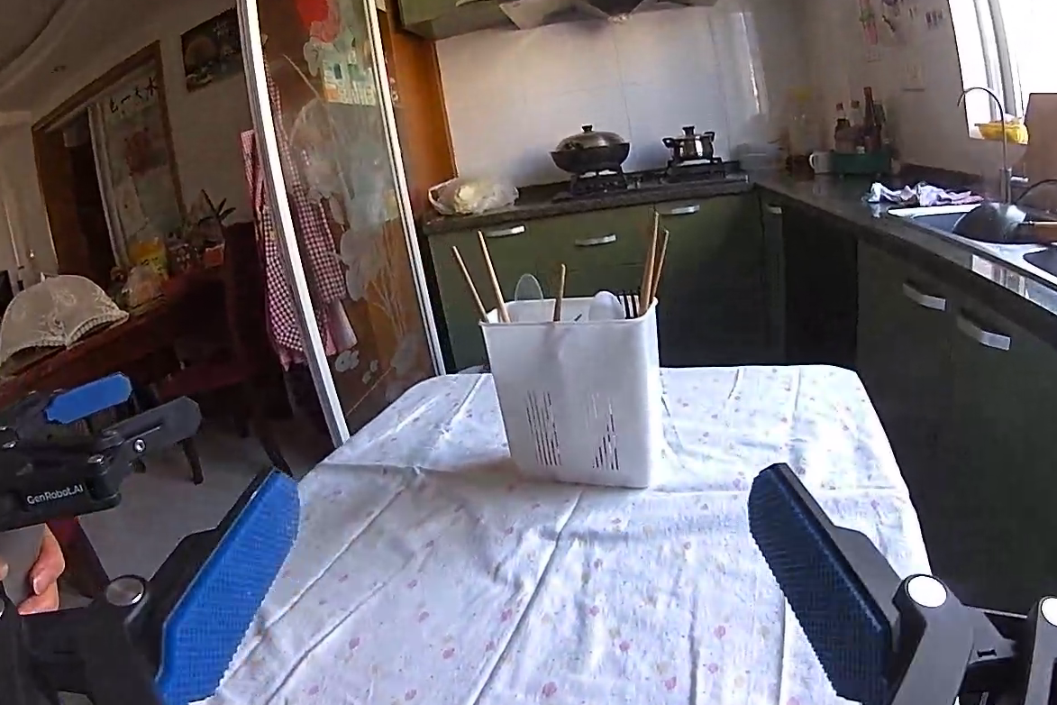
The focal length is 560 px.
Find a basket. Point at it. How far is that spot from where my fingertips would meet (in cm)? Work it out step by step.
Where the fingertips would meet: at (520, 475), depth ≈ 12.9 cm
Basket: at (578, 388), depth ≈ 44.9 cm
Forward = object depth - fingertip depth = 44.9 - 12.9 = 32.0 cm
Right of the fingertips ≈ 4.9 cm
Down from the fingertips ≈ 1.7 cm
Distance = √(forward² + right² + down²) = √(32.0² + 4.9² + 1.7²) = 32.4 cm
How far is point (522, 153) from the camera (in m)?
2.50
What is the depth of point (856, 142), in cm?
165.5
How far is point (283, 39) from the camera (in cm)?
130.0
